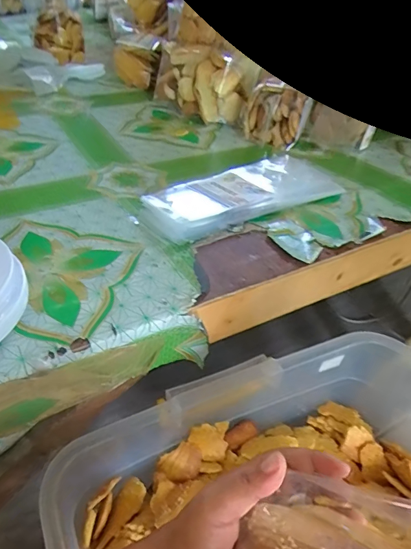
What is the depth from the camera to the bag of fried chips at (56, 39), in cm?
82.1
